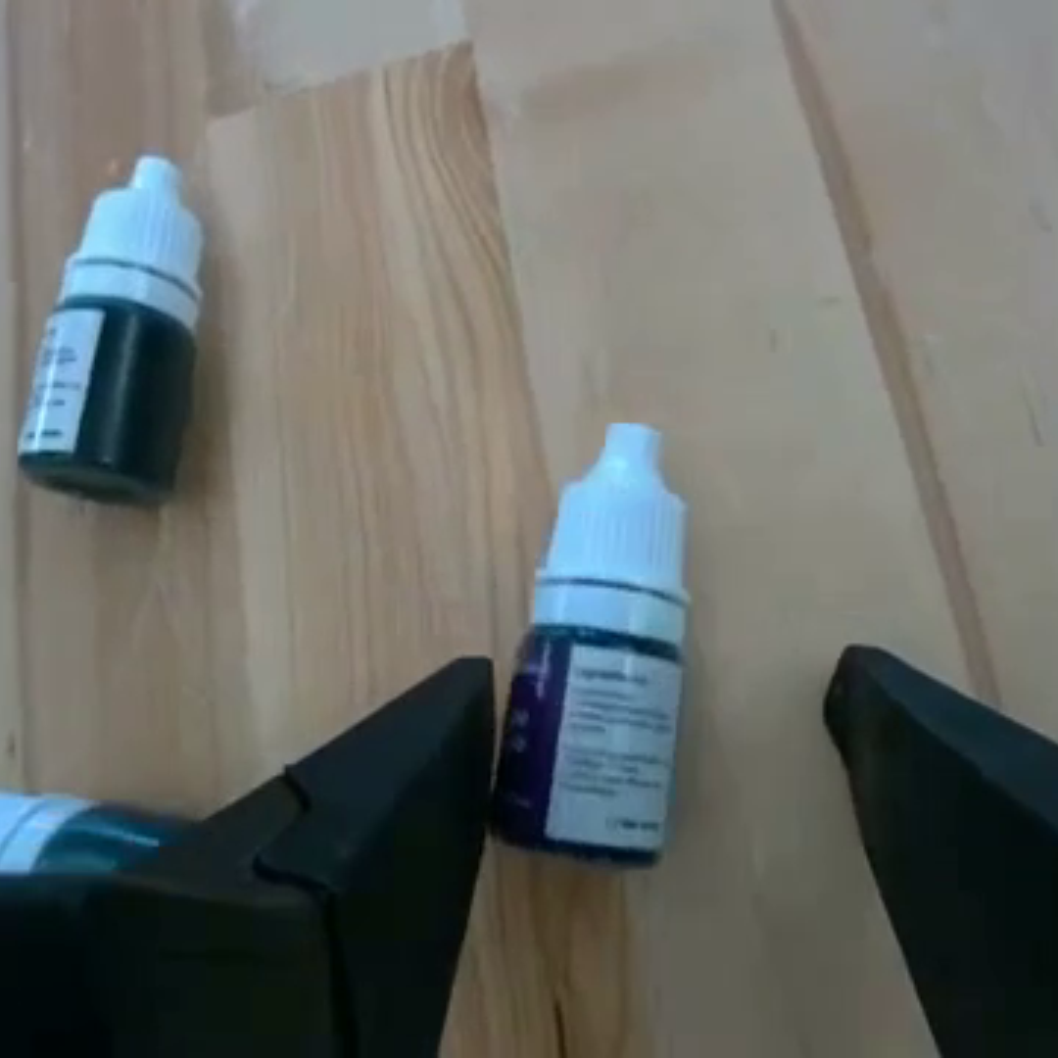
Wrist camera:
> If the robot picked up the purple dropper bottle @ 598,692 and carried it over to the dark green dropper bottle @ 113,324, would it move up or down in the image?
up
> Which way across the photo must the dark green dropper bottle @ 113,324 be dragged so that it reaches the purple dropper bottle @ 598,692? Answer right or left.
right
